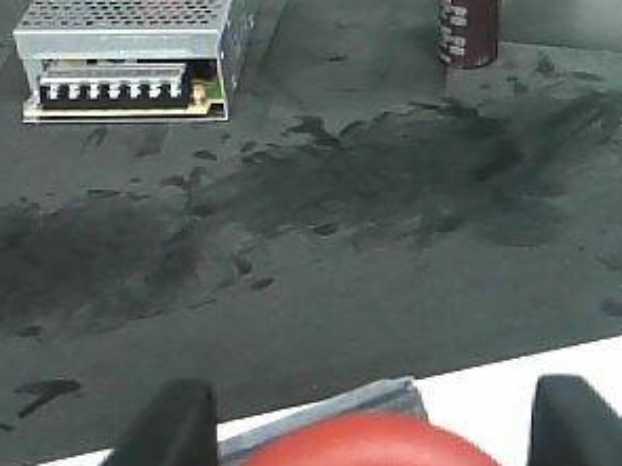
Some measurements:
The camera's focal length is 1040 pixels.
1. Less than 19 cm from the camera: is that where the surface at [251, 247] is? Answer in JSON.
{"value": false}
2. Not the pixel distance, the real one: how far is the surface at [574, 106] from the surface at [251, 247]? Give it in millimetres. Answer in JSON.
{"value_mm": 171}
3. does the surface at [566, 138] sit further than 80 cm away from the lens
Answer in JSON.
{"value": false}
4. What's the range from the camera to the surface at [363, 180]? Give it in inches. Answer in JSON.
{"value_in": 17.4}
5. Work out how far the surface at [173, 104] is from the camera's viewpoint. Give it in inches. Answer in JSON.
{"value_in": 19.1}
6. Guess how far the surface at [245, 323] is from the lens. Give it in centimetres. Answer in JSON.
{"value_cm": 37.9}
